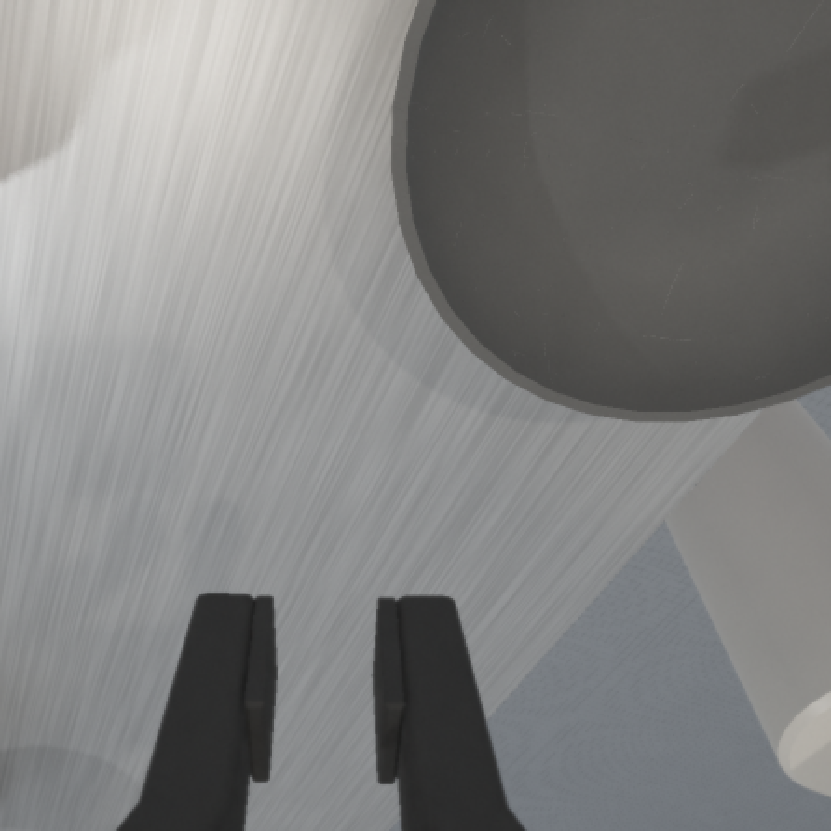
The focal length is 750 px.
Query: How far does the bowl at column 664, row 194 sit from the gripper fingertips?
Result: approx 14.5 centimetres
Query: Which side would I find the point at column 738, row 43 on relative to my fingers, left or right?
Result: Looks like right.
Query: How far should the end effector advance along its axis to be level with the point at column 738, row 43?
Result: Around 11.6 centimetres to go.
